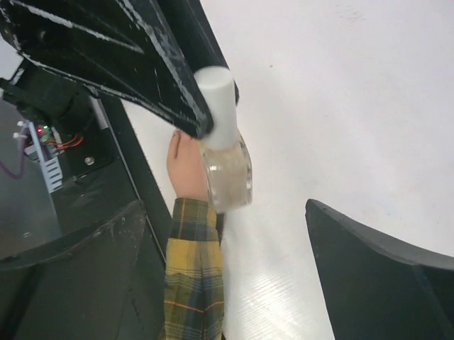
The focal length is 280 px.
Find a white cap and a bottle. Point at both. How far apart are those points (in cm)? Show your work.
White cap: at (215, 81), depth ≈ 10.4 cm
Bottle: at (224, 152), depth ≈ 12.0 cm
Gap in the image plane ≈ 2.6 cm
Depth gap = 12.0 − 10.4 = 1.6 cm
Straight-line distance = √(gap in the image plane² + depth gap²) = √(2.6² + 1.6²) = 3.1 cm
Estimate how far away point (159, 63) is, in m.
0.10
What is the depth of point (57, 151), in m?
0.47
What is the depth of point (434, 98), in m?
0.47
